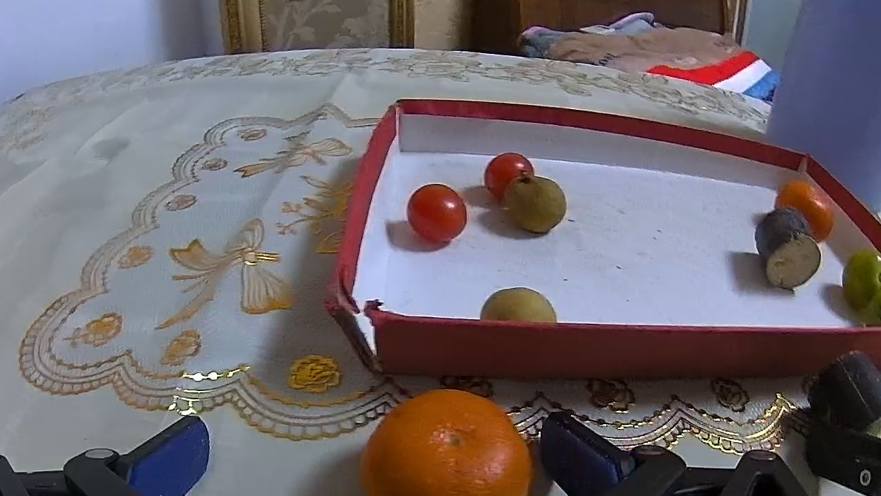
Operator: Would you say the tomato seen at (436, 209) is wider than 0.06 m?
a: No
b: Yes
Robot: a: No
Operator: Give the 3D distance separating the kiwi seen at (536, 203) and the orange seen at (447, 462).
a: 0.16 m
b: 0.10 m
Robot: a: 0.16 m
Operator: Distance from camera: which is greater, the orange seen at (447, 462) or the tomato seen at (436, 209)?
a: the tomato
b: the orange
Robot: a: the tomato
